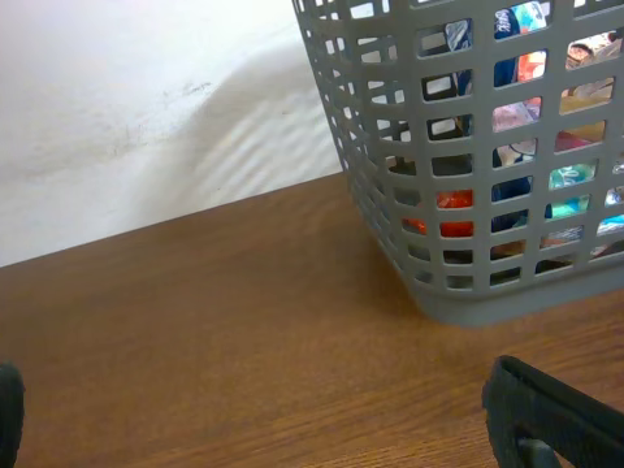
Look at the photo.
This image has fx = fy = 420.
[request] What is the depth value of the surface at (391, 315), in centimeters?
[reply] 35.7 cm
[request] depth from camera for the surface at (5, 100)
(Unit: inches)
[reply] 19.5 in
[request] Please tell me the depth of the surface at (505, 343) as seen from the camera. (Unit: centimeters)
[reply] 31.2 cm
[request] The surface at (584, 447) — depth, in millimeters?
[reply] 69 mm
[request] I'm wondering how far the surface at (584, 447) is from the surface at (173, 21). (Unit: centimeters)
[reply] 55.7 cm
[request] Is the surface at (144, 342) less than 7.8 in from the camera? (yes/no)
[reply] No
